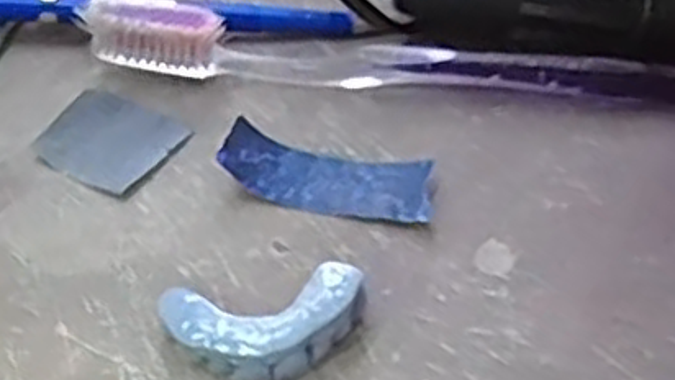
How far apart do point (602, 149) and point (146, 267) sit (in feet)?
0.438

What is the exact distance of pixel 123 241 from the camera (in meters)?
0.274

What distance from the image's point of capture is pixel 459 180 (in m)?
0.293

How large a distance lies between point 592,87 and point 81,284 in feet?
0.513

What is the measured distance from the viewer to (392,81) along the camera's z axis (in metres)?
0.314

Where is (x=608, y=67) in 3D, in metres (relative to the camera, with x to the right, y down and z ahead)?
(0.080, -0.036, 0.310)

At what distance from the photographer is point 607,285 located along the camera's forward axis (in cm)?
27.1

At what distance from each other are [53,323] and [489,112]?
138 mm

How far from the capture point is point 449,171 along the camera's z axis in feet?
0.969

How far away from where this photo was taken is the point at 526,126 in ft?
1.013

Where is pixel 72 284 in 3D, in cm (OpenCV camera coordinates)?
(-6.7, 2.4, 26.5)

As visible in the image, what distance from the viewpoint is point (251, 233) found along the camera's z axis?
0.278 meters

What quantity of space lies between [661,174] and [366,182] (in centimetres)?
8.4

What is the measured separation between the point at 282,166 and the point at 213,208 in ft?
0.076

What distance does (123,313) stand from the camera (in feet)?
0.853

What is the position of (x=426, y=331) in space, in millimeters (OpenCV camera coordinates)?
(22, 35, 261)

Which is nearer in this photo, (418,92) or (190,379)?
(190,379)

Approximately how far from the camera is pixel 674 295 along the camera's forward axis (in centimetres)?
27.0

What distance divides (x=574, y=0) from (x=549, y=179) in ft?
0.188

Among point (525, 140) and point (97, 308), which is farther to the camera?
point (525, 140)

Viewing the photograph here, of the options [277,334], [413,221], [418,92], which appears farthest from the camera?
[418,92]

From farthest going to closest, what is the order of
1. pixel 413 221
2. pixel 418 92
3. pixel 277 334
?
pixel 418 92, pixel 413 221, pixel 277 334
